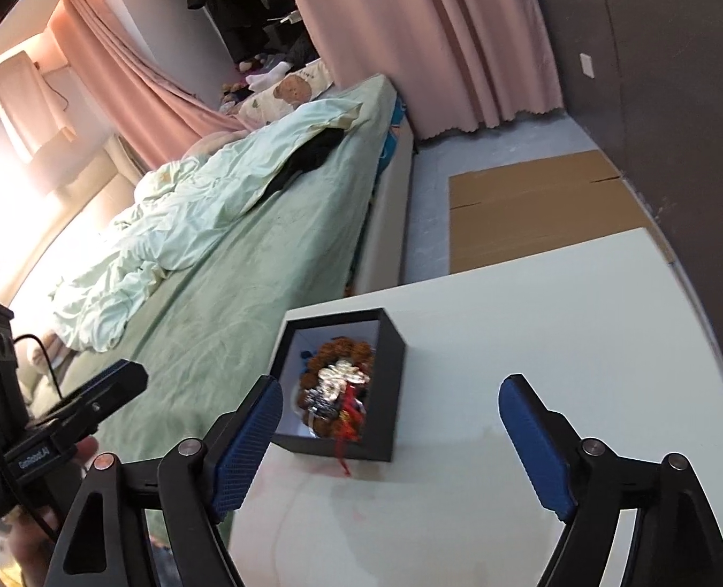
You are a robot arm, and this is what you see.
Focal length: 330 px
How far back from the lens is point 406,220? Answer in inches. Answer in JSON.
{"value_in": 48.2}
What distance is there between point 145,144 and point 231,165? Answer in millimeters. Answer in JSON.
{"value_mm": 1318}
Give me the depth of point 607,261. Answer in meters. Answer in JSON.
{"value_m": 0.249}
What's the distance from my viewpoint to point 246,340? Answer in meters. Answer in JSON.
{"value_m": 0.426}
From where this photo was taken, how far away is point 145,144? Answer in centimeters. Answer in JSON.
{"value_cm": 174.8}
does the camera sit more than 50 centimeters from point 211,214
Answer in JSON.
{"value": true}
